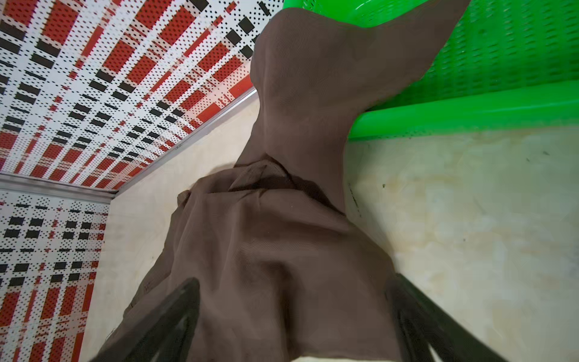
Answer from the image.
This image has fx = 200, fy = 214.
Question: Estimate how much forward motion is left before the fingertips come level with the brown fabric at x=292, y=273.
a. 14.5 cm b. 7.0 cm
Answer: b. 7.0 cm

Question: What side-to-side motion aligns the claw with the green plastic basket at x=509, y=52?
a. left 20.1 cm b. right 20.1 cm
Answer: b. right 20.1 cm

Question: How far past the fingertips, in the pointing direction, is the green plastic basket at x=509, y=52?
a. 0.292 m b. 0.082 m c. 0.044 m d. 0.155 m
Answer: d. 0.155 m

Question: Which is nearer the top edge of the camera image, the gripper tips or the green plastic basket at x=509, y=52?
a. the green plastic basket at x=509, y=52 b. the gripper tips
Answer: a. the green plastic basket at x=509, y=52

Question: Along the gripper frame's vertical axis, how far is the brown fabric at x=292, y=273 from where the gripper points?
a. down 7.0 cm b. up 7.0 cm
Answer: a. down 7.0 cm

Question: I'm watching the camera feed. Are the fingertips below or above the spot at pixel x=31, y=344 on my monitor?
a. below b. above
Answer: b. above

